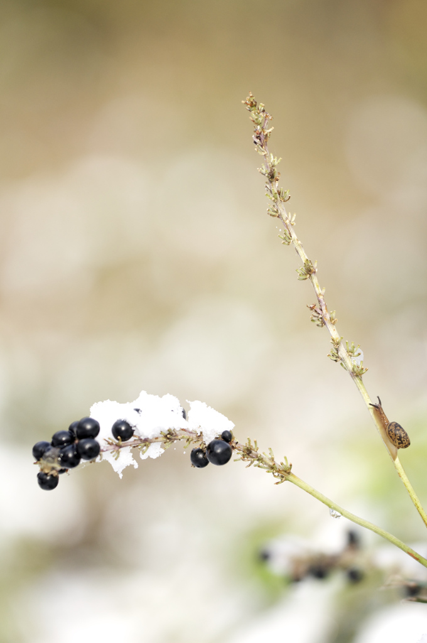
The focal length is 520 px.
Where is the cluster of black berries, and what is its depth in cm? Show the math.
Location: (66, 451)
Edges: (37, 476), (97, 422)
Size in pixels = sqrt((97 - 37)^2 + (476 - 422)^2) = 81 px
Physical size ≈ 2.1 cm
Depth = focal length * physical size / size in pixels = 520 * 2.1 / 81 = 13.5 cm
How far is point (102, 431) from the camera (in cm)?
14.7
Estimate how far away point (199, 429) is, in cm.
14.6
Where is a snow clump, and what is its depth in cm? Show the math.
Location: (154, 423)
Edges: (100, 429), (232, 422)
Size in pixels = sqrt((232 - 100)^2 + (429 - 422)^2) = 132 px
Physical size ≈ 3.7 cm
Depth = focal length * physical size / size in pixels = 520 * 3.7 / 132 = 14.6 cm
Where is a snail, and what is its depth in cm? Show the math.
Location: (393, 429)
Edges: (371, 402), (406, 448)
Size in pixels = sqrt((406 - 371)^2 + (448 - 402)^2) = 58 px
Physical size ≈ 1.6 cm
Depth = focal length * physical size / size in pixels = 520 * 1.6 / 58 = 14.3 cm
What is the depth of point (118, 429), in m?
0.144
